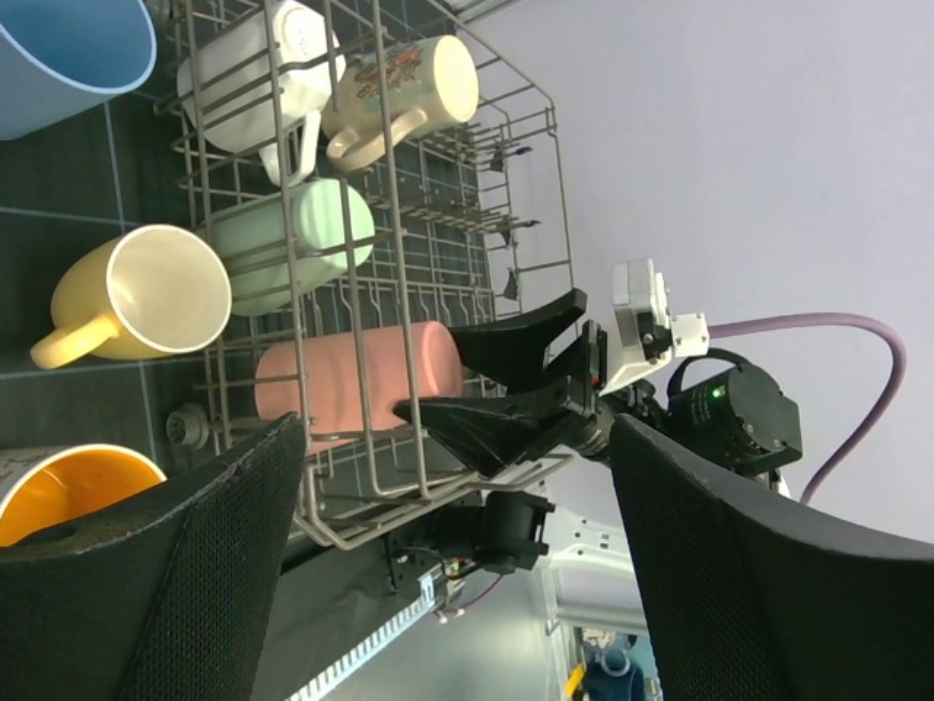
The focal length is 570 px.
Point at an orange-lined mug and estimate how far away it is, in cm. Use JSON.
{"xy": [50, 485], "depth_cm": 35.3}
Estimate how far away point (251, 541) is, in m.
0.10
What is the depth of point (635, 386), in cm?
38.2
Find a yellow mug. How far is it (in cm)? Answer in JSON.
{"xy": [148, 295], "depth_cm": 40.3}
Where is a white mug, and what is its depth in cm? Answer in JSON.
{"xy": [432, 81], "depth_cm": 49.1}
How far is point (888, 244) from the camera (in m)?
0.69
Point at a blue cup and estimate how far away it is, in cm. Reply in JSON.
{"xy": [73, 54], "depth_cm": 34.9}
